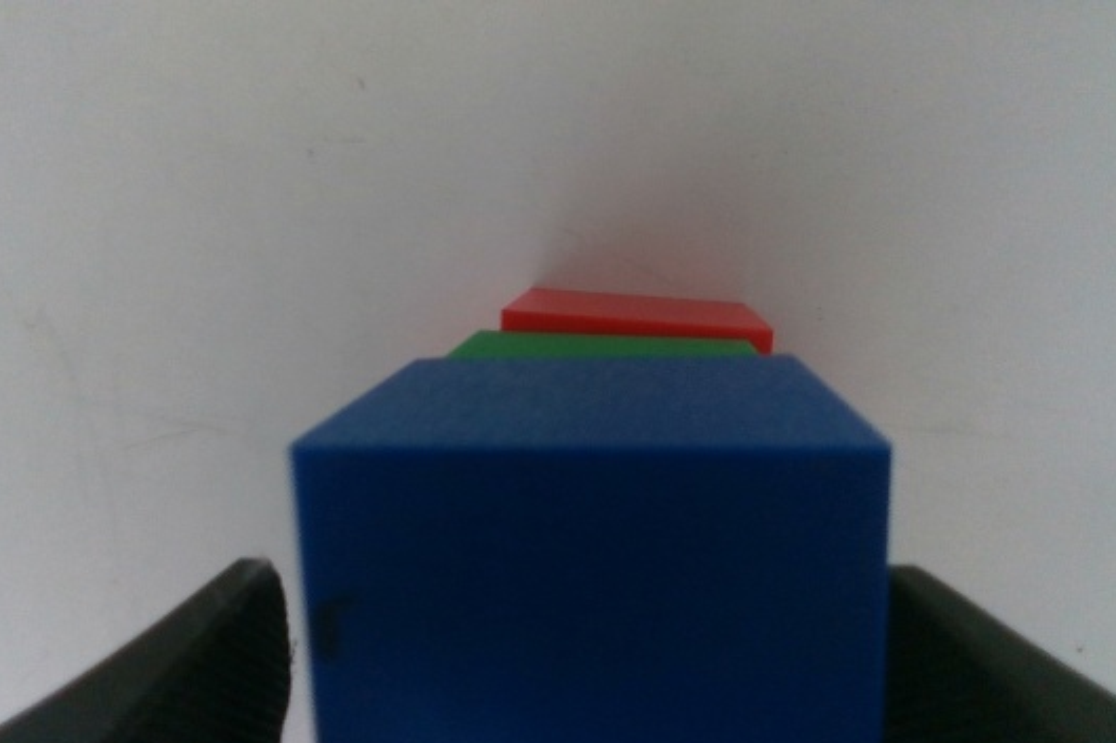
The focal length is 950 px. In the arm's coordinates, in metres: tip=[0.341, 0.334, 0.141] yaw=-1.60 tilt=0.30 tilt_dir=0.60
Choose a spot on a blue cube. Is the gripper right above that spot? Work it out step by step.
Blue cube: pixel (594, 552)
Where the gripper would land: (570, 631)
Error right in the picture ~ 0.005 m
Error up in the picture ~ 0.015 m
Picture right, in the arm's axes = (cos(yaw), sin(yaw)) = (cos(-1.60), sin(-1.60)) = (-0.029, -1.000)
Picture up, in the arm's axes = (-sin(yaw), cos(yaw)) = (1.000, -0.029)
Move = error right * picture right + error up * picture up = 0.005 * (-0.029, -1.000) + 0.015 * (1.000, -0.029) = (0.015, -0.005) m
New position = tip + move = (0.341, 0.334) + (0.015, -0.005) = (0.356, 0.329) m
Length of the move = sqrt(0.015**2 + (-0.005)**2) = 0.016 m
Lined up (within 0.02 m)? 0.016 < 0.02, so yes
